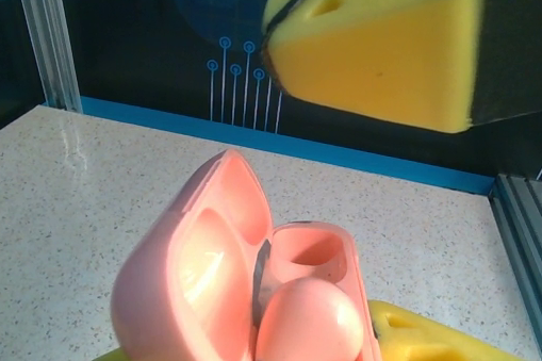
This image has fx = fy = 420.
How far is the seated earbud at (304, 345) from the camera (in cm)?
5.8
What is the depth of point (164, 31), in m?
0.62
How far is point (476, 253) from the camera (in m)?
0.51
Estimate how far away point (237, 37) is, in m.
0.60
